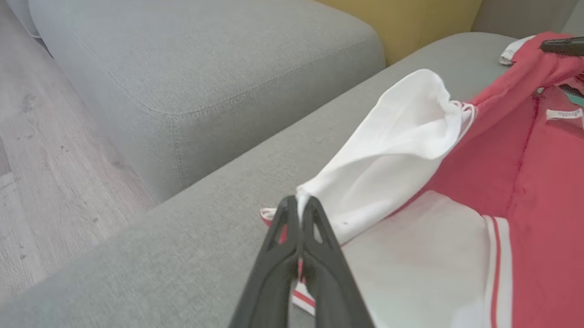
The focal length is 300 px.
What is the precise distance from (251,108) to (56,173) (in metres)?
0.68

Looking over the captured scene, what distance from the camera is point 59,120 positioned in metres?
0.98

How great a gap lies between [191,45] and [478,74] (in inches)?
18.46

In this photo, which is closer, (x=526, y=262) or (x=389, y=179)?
(x=389, y=179)

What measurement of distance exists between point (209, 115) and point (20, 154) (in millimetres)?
794

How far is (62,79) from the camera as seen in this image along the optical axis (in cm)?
116.8

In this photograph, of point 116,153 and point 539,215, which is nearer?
point 539,215

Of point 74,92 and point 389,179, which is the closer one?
point 389,179

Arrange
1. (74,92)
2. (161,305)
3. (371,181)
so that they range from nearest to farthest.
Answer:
(371,181) < (161,305) < (74,92)

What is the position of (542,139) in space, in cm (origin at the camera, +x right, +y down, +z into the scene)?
(26.8, -2.6, 30.5)

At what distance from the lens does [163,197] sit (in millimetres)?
507

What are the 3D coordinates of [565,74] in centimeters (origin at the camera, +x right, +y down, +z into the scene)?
(32.6, -10.7, 33.9)

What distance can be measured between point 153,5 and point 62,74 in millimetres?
804

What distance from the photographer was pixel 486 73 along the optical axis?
432mm

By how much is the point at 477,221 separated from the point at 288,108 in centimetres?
36.6

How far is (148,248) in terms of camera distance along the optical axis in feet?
0.80

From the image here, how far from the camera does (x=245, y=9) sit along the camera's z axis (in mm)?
651

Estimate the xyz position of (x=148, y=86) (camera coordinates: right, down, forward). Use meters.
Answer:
(-0.228, -0.123, 0.478)

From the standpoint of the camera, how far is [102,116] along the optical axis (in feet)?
2.04

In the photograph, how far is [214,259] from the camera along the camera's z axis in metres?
0.23

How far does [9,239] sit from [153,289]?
0.71m

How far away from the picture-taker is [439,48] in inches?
21.20

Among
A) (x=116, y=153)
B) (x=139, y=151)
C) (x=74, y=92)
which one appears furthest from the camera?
(x=74, y=92)
